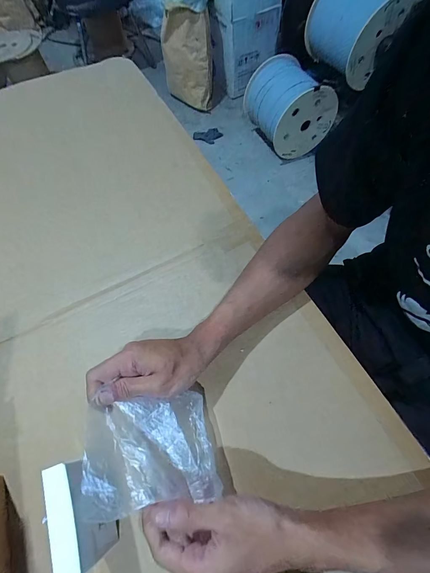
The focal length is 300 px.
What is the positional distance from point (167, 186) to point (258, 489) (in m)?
0.469

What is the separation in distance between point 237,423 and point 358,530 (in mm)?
144

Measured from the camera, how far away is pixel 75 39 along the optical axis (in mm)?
1923

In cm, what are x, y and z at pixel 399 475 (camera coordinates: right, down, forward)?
(19.7, 20.2, 31.7)

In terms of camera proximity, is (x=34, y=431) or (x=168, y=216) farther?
(x=168, y=216)

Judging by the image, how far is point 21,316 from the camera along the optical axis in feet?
1.421

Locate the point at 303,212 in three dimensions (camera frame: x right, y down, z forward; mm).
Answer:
(118, -98, 392)

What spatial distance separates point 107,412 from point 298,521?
0.653 feet

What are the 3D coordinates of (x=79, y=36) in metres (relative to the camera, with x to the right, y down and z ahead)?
(-0.869, -1.603, 1.900)

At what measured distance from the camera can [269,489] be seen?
1.038ft

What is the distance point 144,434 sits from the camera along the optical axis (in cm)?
30.2

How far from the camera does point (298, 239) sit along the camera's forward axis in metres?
0.380

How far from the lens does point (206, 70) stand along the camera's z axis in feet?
5.446

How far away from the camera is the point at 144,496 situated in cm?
26.7

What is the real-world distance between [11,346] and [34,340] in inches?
1.15

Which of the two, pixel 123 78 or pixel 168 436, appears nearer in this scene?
pixel 168 436

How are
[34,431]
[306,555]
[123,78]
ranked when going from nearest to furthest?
[306,555], [34,431], [123,78]

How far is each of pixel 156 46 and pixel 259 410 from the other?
265.6 centimetres

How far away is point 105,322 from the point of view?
0.426 m

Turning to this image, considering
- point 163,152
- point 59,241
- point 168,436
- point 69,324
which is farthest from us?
point 163,152

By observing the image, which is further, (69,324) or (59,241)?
(59,241)

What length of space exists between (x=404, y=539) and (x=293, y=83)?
164.7 cm

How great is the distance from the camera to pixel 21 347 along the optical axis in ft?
1.349
